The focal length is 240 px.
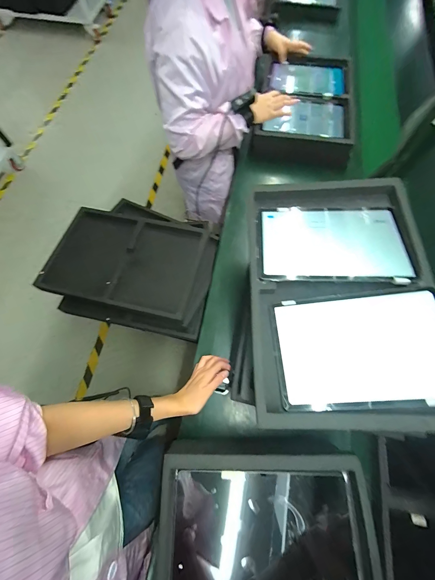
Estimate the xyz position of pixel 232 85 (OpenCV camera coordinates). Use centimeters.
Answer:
(4.6, -61.4, 72.1)

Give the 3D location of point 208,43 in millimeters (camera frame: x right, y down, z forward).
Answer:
(-22, -601, 587)

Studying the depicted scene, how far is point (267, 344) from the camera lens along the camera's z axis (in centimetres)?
38.1

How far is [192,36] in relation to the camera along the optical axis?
0.562 m

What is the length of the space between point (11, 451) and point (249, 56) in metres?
1.121

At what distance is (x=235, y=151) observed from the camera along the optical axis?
2.882ft

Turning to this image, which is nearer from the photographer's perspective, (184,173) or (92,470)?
(92,470)

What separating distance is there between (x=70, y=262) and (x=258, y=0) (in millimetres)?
1551

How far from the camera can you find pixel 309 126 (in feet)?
2.743

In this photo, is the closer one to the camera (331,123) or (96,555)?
(96,555)

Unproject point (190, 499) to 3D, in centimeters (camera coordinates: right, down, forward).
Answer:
(-6.4, 49.6, 57.0)

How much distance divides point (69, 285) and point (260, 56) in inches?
43.06

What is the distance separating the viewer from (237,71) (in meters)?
0.711

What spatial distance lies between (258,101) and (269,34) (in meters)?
0.411

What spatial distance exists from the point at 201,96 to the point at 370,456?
936mm

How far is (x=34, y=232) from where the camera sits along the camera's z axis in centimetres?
172.3

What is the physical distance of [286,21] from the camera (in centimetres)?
111.2

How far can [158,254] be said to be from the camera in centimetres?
73.1

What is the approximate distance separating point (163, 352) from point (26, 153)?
6.900 feet

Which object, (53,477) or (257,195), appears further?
(257,195)

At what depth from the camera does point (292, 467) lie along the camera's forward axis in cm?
36.2

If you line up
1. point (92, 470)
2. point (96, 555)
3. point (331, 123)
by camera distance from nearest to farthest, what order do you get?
1. point (96, 555)
2. point (92, 470)
3. point (331, 123)

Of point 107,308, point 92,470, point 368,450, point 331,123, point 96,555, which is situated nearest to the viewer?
point 96,555
